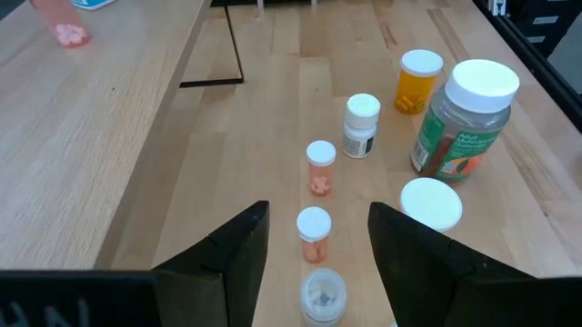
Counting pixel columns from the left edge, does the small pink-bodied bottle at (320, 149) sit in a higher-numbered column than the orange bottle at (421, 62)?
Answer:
No.
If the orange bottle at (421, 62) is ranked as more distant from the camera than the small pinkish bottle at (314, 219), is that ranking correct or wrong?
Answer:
Correct.
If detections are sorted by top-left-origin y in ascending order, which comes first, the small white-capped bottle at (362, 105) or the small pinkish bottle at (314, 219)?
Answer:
The small white-capped bottle.
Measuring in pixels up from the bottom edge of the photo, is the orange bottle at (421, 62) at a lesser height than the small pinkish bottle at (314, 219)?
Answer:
No.
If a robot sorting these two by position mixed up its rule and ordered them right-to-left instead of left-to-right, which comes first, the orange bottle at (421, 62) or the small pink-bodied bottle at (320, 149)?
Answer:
The orange bottle.
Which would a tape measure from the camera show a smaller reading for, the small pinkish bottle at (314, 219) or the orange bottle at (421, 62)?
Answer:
The small pinkish bottle.
